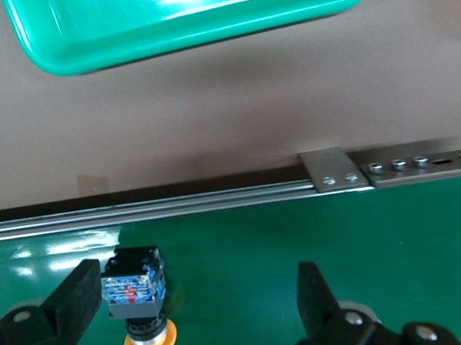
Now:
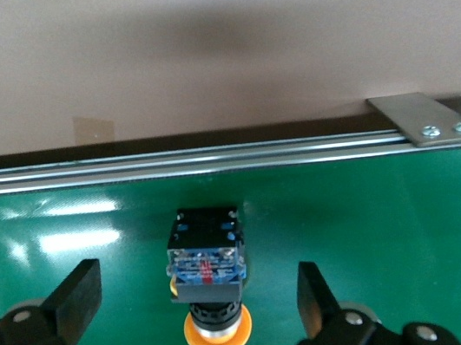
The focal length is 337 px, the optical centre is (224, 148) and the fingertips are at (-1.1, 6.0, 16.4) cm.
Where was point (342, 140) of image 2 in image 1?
[263, 190]
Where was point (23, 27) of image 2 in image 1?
[41, 112]
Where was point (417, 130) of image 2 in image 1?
[320, 180]
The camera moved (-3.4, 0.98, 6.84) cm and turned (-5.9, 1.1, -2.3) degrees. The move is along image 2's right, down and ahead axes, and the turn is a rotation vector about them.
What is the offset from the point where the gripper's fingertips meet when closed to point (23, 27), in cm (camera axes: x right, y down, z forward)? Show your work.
In image 1: (41, 112)
Lens distortion: small
Corrected for the turn = (41, 112) rotated by (5.9, -1.1, 2.3) degrees = (32, 68)
Shift in y = 68 - 27 = 41 px
Pixels from centre = 68 - 148 = -80 px
Depth = (focal length × move down - pixels from centre × move ahead) / shift = (337 × 0.98 - (-80) × 6.84) / 41 = (330.26 - (-547.2)) / 41 = 877.46 / 41 = 21.4 cm
Right of the camera ≈ -13.0 cm
Down from the camera ≈ -7.8 cm
From the fingertips = (right, down, depth) - fingertips = (-13.0, -7.8, 21.4) - (-1.1, 6.0, 16.4) = (-11.9, -13.8, 5.0) cm
Is that point where the fingertips would close? no
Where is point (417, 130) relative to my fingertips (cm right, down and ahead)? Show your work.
In image 1: (320, 180)
Lens distortion: small
Corrected for the turn = (320, 180) rotated by (5.9, -1.1, 2.3) degrees = (312, 149)
Shift in x = 312 - 417 = -105 px
Pixels from centre = 312 - 224 = 88 px
Depth = (focal length × move right - pixels from centre × move ahead) / shift = (337 × (-3.4) - 88 × 6.84) / (-105) = (-1145.8 - 601.92) / (-105) = -1747.72 / (-105) = 16.6 cm
Right of the camera = (x - centre x) × depth / focal length = (417 - 224) × 16.6 / 337 = 9.5 cm
Down from the camera = (y - centre y) × depth / focal length = (130 - 148) × 16.6 / 337 = -0.9 cm
From the fingertips = (right, down, depth) - fingertips = (9.5, -0.9, 16.6) - (-1.1, 6.0, 16.4) = (10.6, -6.9, 0.2) cm
Is that point where the fingertips would close? no
